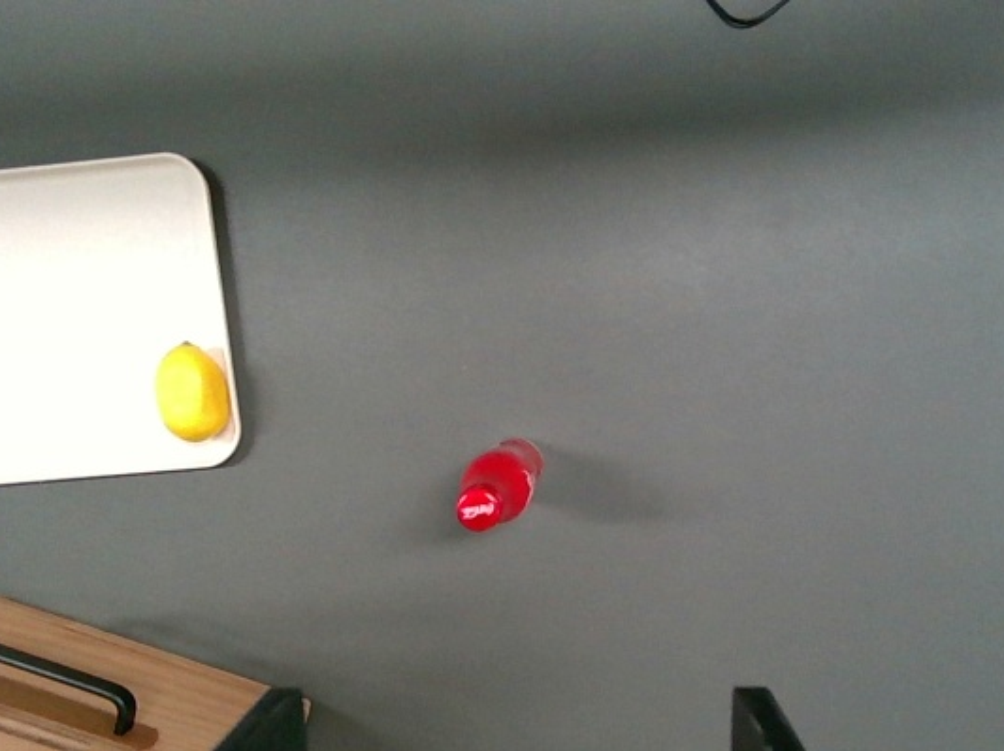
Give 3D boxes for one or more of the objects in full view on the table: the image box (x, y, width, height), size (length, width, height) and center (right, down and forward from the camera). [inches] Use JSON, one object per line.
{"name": "red bottle", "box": [456, 439, 86, 94], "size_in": [1.8, 1.5, 7.5], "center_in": [0.1, 2.9, 21.2]}

